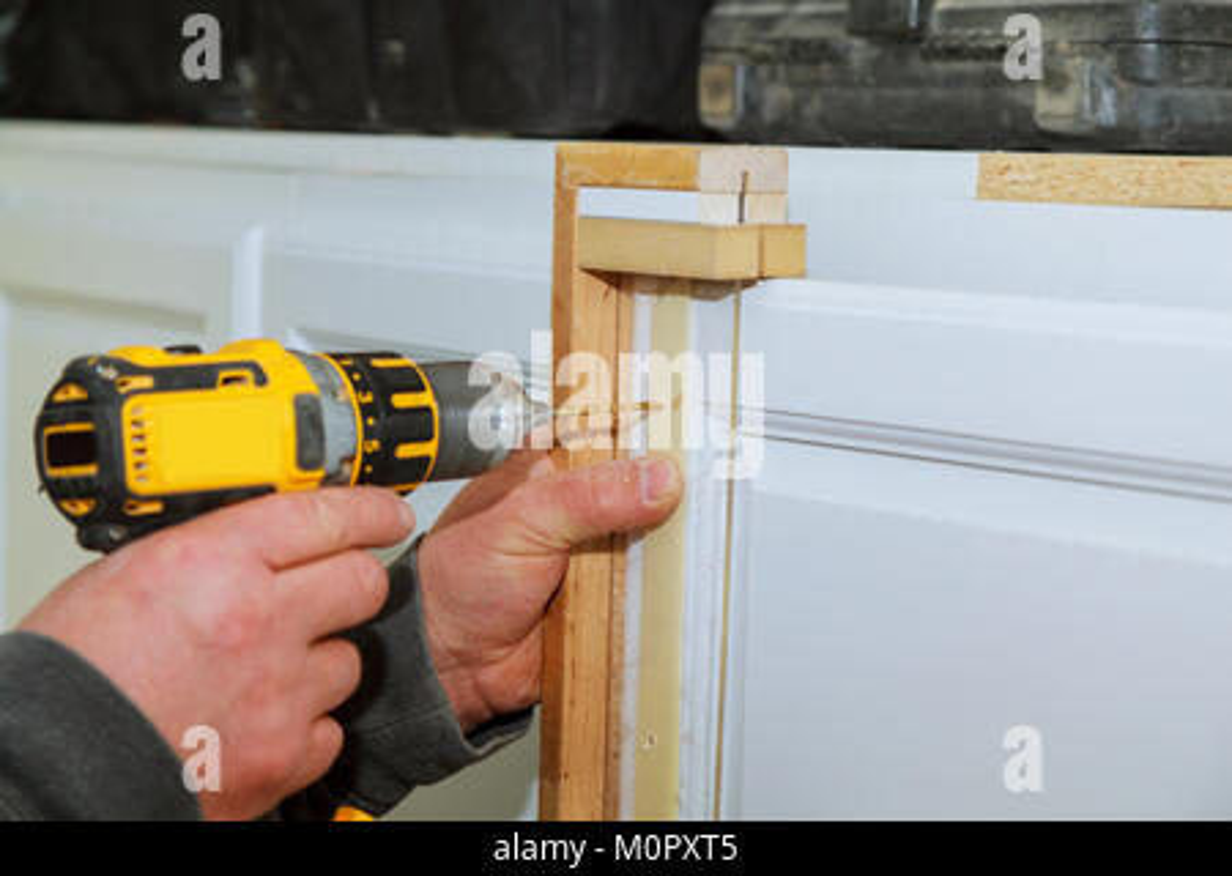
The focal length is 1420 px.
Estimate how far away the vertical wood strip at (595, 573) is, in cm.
79.4
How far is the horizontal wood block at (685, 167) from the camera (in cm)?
71.0
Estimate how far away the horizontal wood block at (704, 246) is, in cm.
71.3
